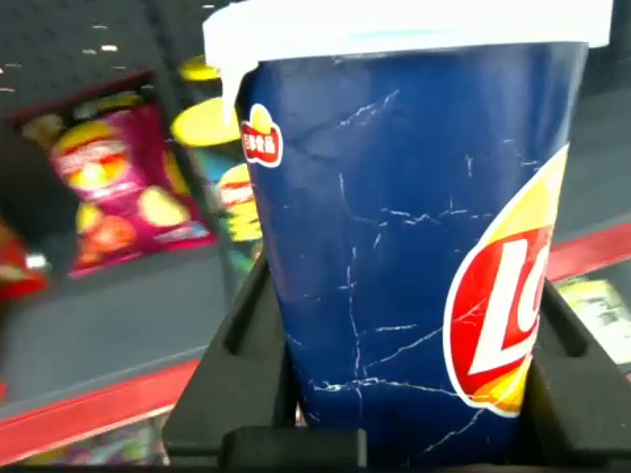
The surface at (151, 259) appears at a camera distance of 21.1 inches.
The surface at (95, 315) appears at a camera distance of 18.7 inches.
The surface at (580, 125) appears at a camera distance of 24.1 inches.
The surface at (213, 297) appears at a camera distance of 18.2 inches.
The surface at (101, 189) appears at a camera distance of 19.4 inches.
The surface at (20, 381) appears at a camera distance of 16.7 inches.
